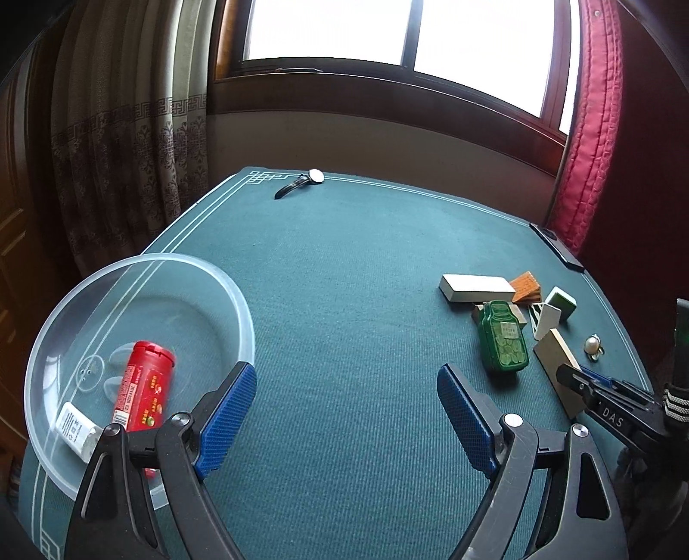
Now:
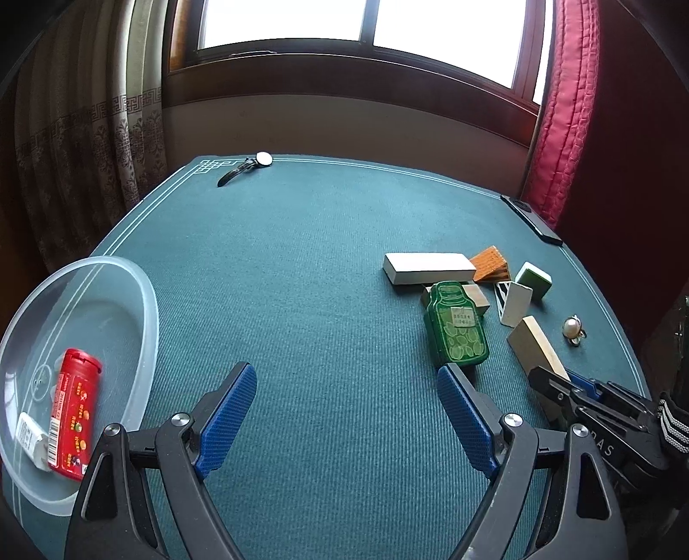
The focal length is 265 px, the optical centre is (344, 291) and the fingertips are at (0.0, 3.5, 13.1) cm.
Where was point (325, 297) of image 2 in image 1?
[395, 310]
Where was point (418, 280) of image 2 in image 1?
[470, 299]
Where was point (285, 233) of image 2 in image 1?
[350, 250]
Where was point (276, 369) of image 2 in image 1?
[359, 370]
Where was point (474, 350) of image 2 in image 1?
[518, 358]
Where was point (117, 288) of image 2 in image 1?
[185, 285]
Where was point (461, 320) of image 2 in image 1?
[508, 333]
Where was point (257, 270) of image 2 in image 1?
[331, 282]
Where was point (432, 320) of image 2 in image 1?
[486, 332]
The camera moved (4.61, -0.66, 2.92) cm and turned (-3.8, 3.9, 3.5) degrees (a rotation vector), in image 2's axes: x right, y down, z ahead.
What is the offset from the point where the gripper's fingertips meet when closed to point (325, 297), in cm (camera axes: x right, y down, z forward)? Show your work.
Same point in image 1: (395, 310)
Lens distortion: small
Without the rotation = (395, 310) rotated by (3.8, -3.9, -3.5) degrees = (377, 290)
Shift in x = 377 - 325 = 52 px
Pixels from centre = 377 - 344 = 33 px
Depth = (focal length · move right - pixels from centre · move ahead) / shift = (265 · 4.61 - 33 · 2.92) / 52 = (1221.65 - 96.36) / 52 = 1125.29 / 52 = 21.6 cm
Right of the camera = (x - centre x) · depth / focal length = (325 - 344) · 21.6 / 265 = -1.5 cm
Down from the camera = (y - centre y) · depth / focal length = (297 - 291) · 21.6 / 265 = 0.5 cm
Offset = (right, down, depth) - fingertips = (-1.5, 0.5, 21.6) - (0.0, 3.5, 13.1) = (-1.5, -3.0, 8.5) cm
Between the fingers? no
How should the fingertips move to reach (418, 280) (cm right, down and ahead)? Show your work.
Same point in image 1: (470, 299)
Lens distortion: too large to triangulate
Estimated depth ≈ 23.5 cm
Right of the camera ≈ 6.8 cm
Down from the camera ≈ -1.0 cm
Offset = (right, down, depth) - fingertips = (6.8, -1.0, 23.5) - (0.0, 3.5, 13.1) = (6.8, -4.5, 10.4) cm
Between the fingers? no
